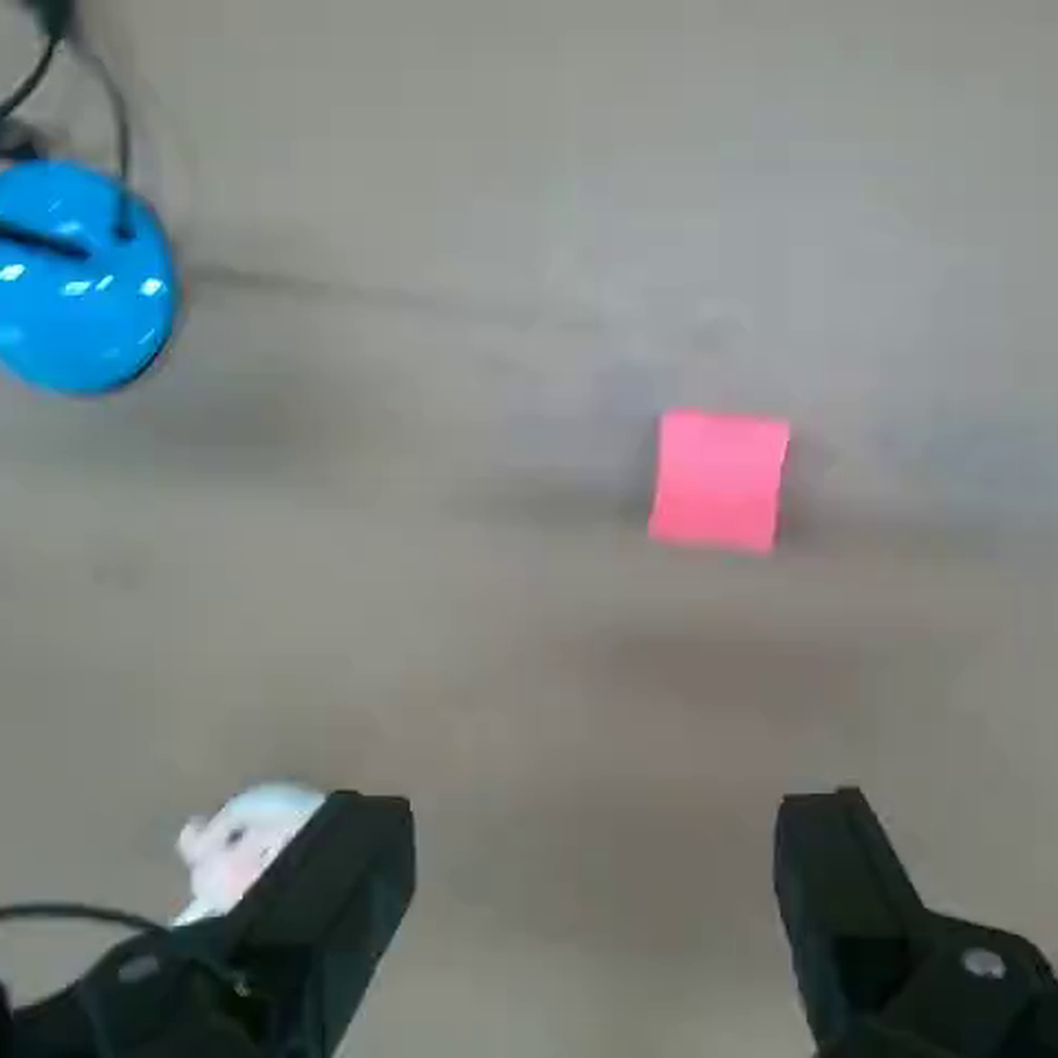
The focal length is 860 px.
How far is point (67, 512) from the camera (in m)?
0.563
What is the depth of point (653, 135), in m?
0.497
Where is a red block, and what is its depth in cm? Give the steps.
Location: (719, 461)
Endpoints: (658, 474), (779, 487)
Apparent size = √((779 - 658)² + (487 - 474)²) = 122 px
Real size ≈ 5.8 cm
Distance = focal length · real size / apparent size = 860 · 5.8 / 122 = 40.9 cm
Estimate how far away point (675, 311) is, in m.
0.514
